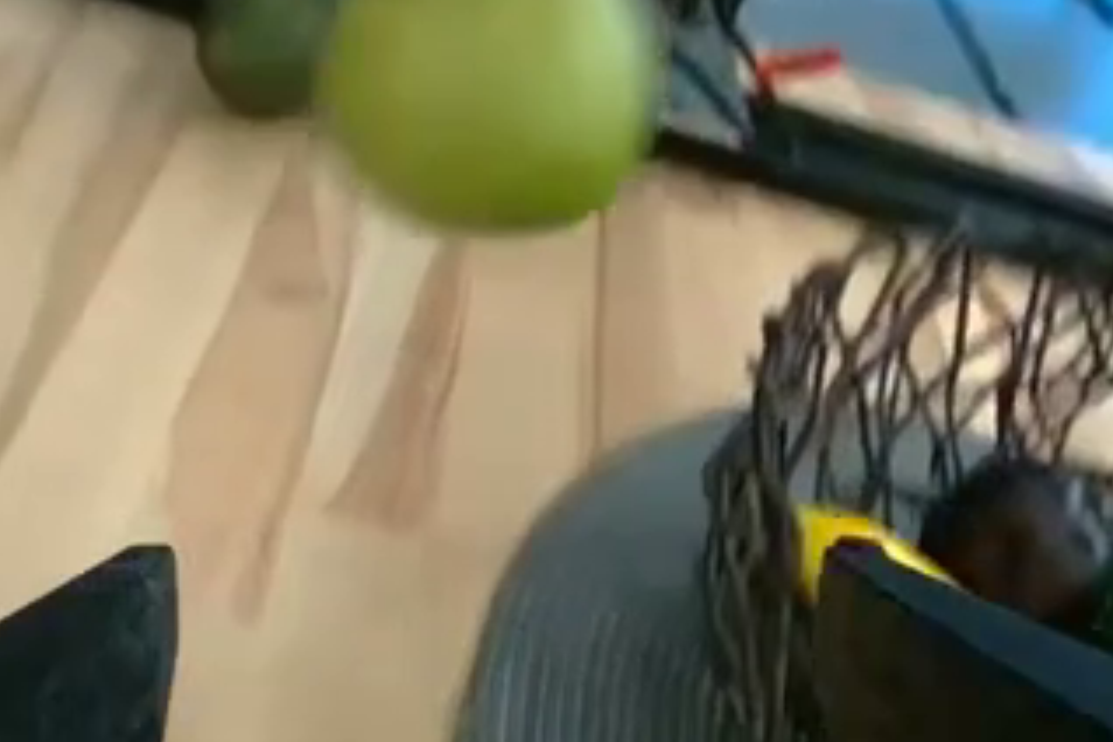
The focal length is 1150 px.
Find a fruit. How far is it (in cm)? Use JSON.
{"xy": [267, 12], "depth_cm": 47.7}
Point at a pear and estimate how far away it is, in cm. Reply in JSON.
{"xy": [484, 89], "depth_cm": 22.4}
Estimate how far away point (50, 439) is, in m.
0.349
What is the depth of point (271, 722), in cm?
29.8
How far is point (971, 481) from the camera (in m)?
0.357
